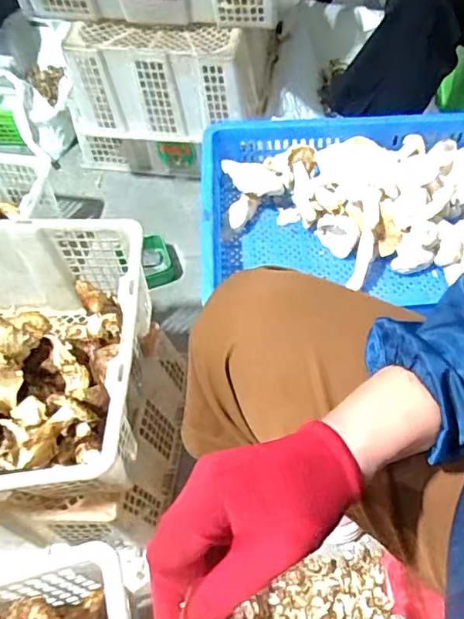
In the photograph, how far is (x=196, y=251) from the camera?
1.149 m

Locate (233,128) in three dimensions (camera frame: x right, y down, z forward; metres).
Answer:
(0.019, -0.310, 0.924)

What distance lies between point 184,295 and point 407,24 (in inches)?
25.04

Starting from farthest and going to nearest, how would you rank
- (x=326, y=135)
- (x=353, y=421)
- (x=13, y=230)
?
1. (x=326, y=135)
2. (x=13, y=230)
3. (x=353, y=421)

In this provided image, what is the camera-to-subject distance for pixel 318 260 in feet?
2.889

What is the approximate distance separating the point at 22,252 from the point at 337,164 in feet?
1.711

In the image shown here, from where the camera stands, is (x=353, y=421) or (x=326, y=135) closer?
(x=353, y=421)

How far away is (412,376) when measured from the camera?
0.314 metres

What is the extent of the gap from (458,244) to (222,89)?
0.524 metres

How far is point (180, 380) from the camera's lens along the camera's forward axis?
95.5 centimetres

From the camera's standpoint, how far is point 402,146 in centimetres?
91.8

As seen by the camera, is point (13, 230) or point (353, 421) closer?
point (353, 421)

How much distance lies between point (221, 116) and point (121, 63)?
19.2 cm

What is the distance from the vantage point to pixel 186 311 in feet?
3.482

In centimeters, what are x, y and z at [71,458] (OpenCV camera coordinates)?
(-18.5, 18.7, 68.9)

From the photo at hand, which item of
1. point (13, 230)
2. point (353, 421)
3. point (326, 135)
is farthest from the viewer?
point (326, 135)

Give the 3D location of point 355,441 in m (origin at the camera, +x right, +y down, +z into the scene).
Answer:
(0.077, 0.079, 0.296)

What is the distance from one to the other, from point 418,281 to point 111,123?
0.685 m

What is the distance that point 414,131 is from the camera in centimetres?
91.9

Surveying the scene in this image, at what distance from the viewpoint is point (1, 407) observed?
696mm

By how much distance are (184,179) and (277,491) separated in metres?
1.054

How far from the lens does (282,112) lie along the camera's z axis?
1.150 metres
